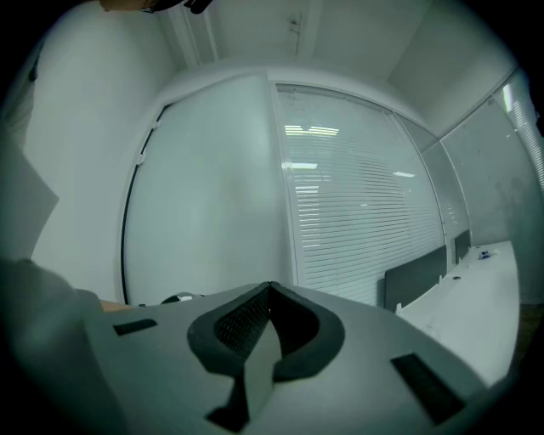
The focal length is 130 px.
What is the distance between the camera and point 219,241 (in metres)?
0.497

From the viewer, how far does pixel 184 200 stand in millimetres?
527

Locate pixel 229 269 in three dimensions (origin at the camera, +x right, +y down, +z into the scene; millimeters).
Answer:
(-168, 207, 476)

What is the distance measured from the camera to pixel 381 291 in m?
0.458

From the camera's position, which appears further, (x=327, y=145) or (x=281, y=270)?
(x=327, y=145)

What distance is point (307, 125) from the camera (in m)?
0.638

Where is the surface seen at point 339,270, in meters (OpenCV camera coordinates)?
(0.284, 0.223, 0.482)

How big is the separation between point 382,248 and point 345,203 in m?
0.305

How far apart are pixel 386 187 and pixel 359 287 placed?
0.564 metres

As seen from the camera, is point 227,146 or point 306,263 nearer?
point 306,263

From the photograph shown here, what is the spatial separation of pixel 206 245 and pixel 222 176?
31.9 cm

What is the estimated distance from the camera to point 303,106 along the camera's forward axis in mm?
681

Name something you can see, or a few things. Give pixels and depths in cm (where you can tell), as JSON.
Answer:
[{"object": "frosted pane", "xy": [213, 195], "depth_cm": 53.7}, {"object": "blinds-covered glass wall", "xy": [366, 211]}]

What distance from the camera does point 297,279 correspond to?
445 mm

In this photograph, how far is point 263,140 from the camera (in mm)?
611

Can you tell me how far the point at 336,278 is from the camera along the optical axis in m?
0.474

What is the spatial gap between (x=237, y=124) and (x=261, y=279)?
813mm
